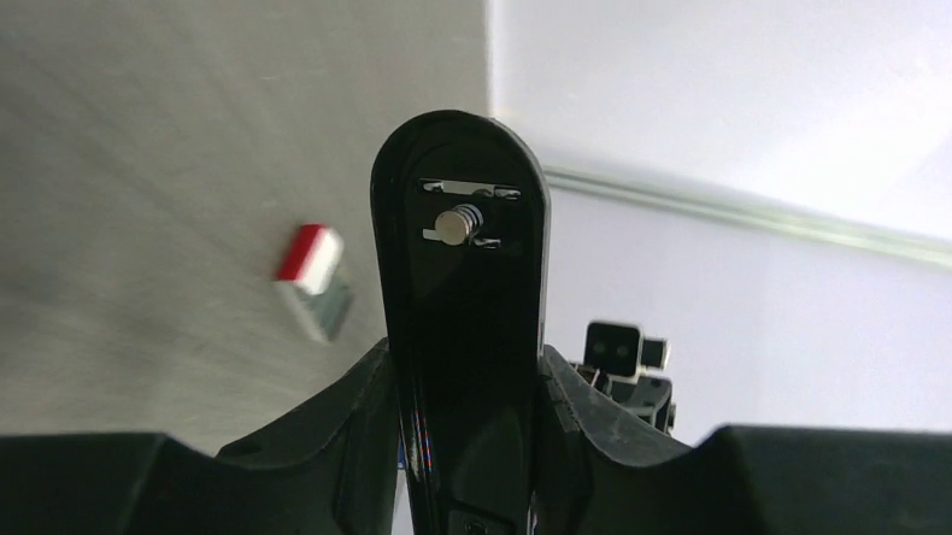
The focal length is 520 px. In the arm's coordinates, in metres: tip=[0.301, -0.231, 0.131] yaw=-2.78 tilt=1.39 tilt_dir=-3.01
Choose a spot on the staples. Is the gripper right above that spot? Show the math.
Staples: at (313, 280)
Going straight down, the gripper lands at: (104, 292)
Offset right in the picture ≈ 0.060 m
Offset up in the picture ≈ -0.093 m (measured parallel to the ground, though from here the point appears above the landing spot)
Picture right, in the arm's axes = (cos(yaw), sin(yaw)) = (cos(-2.78), sin(-2.78)) = (-0.935, -0.354)
Picture up, in the arm's axes = (-sin(yaw), cos(yaw)) = (0.354, -0.935)
Move = offset right × picture right + offset up × picture up = 0.060 × (-0.935, -0.354) + (-0.093) × (0.354, -0.935) = (-0.089, 0.066) m
Goal = tip + move = (0.301, -0.231) + (-0.089, 0.066) = (0.212, -0.165) m
Distance to move = √((-0.089)² + 0.066²) = 0.111 m
Lined up (within 0.02 m)? 0.111 ≥ 0.02, so no
